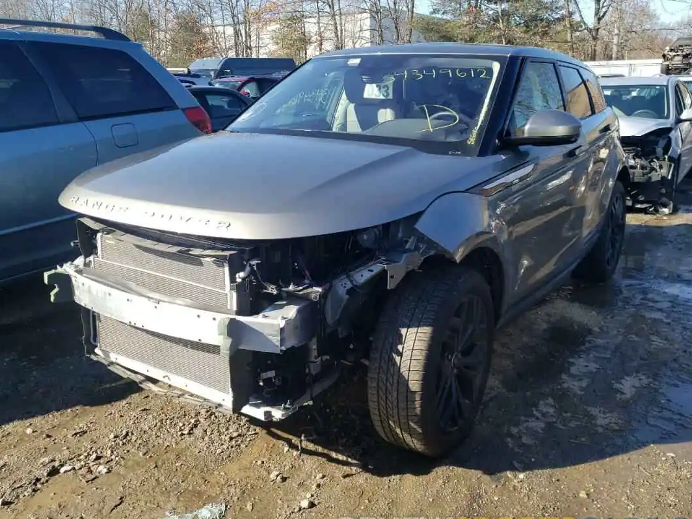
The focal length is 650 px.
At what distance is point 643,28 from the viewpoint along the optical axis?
123 feet

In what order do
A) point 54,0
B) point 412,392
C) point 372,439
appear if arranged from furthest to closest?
point 54,0
point 372,439
point 412,392

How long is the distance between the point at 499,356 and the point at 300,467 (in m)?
1.66

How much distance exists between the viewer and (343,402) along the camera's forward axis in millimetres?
3422

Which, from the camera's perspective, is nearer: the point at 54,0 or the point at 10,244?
the point at 10,244

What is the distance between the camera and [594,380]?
12.4 feet

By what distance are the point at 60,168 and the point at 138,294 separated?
7.13 ft

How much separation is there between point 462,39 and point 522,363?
31.0 m

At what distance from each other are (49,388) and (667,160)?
24.2 ft

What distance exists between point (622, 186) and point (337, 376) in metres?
3.94

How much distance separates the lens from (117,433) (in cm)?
322

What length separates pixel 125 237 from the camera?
2.80 metres

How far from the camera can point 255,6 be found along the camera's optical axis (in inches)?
1438

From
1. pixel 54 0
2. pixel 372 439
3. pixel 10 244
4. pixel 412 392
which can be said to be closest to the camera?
pixel 412 392

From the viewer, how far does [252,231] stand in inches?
92.1

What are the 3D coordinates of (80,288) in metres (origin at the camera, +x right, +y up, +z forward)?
(-1.20, -0.13, 2.93)

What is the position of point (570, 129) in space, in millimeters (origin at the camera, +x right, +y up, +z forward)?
(1143, 664, 3283)

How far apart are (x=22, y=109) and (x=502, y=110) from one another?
3181 mm

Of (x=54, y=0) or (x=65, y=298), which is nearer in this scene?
(x=65, y=298)

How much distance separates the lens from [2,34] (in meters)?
4.46

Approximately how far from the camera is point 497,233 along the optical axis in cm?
314

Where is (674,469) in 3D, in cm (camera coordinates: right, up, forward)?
(151, -96, 297)

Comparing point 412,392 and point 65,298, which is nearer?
point 412,392
